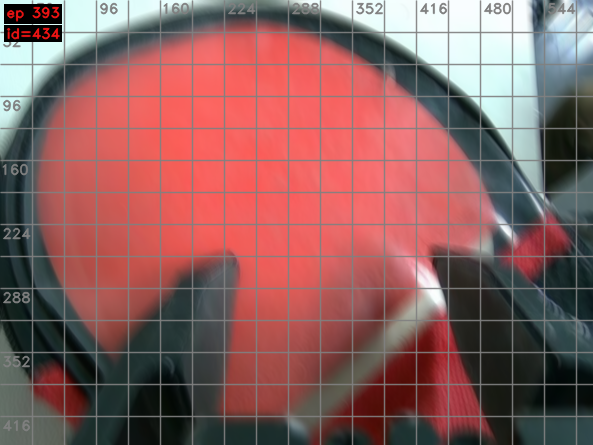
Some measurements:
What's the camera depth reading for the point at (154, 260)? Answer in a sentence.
Its depth is about 4.1in.
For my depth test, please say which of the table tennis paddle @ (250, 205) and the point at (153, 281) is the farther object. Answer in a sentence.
The table tennis paddle @ (250, 205) sits farther back.
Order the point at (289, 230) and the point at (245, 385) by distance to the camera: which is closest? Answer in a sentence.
That would be the point at (245, 385).
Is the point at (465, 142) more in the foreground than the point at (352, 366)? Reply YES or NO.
NO
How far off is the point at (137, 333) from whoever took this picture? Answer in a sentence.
It's roughly 2.6in from the lens.
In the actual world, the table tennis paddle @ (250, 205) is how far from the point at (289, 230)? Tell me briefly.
About 0.6in apart.
